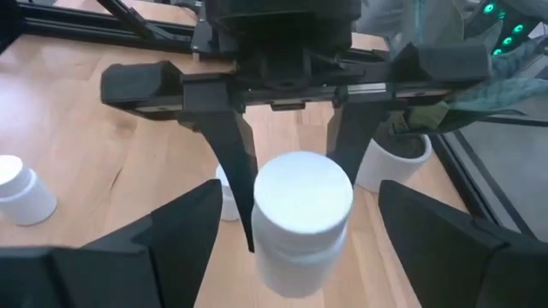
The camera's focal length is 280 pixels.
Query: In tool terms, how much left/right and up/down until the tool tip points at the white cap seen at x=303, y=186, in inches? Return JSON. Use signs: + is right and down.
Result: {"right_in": 0.0, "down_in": -0.4}
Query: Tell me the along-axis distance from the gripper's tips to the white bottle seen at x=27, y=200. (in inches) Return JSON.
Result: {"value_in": 5.1}
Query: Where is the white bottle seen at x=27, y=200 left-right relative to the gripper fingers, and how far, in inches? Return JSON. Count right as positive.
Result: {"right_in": -9.5}
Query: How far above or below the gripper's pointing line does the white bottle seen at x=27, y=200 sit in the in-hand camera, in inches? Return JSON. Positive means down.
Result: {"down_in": 3.0}
